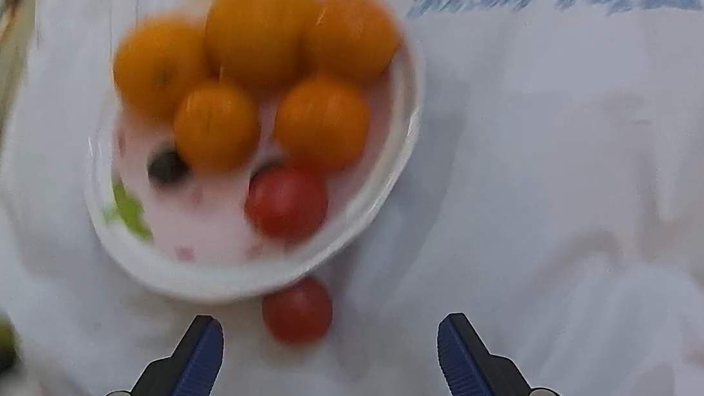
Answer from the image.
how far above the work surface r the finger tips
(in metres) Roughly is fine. 0.04
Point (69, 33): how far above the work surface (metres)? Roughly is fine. 0.03
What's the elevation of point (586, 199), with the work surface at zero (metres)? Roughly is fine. 0.00
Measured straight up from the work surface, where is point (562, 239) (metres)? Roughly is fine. 0.00
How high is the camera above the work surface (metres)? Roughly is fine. 0.17
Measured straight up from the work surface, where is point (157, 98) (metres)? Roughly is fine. 0.03
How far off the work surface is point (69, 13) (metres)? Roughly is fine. 0.03
